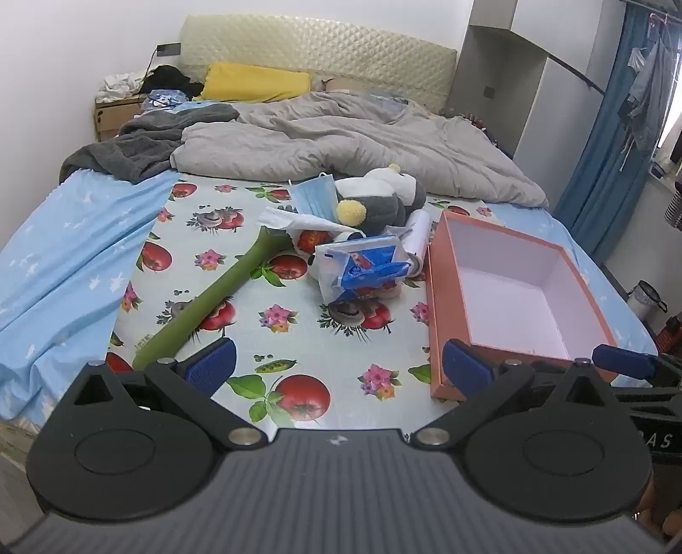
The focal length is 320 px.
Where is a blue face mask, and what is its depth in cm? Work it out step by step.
Pixel: (313, 197)
Edge pixels: (295, 204), (337, 197)
Apparent span = √((337 - 295)² + (204 - 197)²) = 43 px
True span ≈ 8.2 cm
Distance from the camera = focal length · true span / apparent span = 320 · 8.2 / 43 = 61.0 cm
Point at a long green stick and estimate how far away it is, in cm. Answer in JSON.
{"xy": [164, 345], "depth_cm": 37.0}
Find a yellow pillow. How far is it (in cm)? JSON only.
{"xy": [228, 81], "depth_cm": 153.1}
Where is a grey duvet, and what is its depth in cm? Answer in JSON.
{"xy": [306, 135], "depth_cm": 91.8}
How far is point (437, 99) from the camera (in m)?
1.954
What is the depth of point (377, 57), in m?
1.736
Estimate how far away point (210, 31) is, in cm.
147.1
